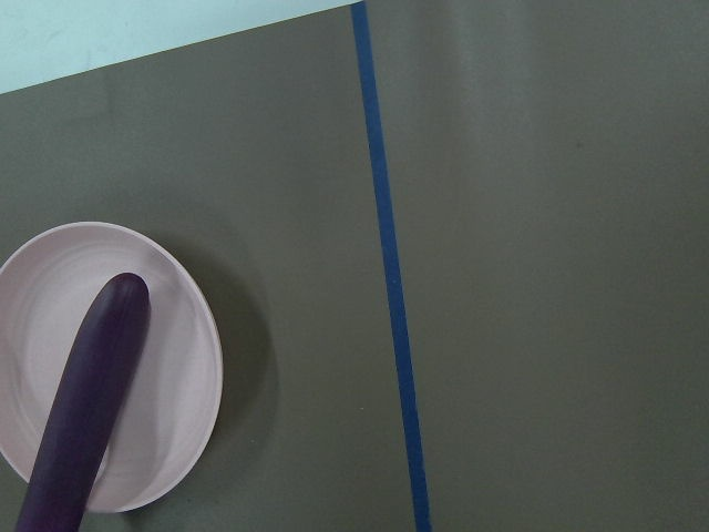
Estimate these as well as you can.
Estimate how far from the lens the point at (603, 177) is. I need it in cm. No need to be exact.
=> 30 centimetres
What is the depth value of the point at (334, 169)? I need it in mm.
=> 340 millimetres
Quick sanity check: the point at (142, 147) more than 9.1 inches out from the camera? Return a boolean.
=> True
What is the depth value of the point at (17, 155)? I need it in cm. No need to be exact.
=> 40 centimetres
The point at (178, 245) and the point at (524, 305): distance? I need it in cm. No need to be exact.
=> 24 centimetres
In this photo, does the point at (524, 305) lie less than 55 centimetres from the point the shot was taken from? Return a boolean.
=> True
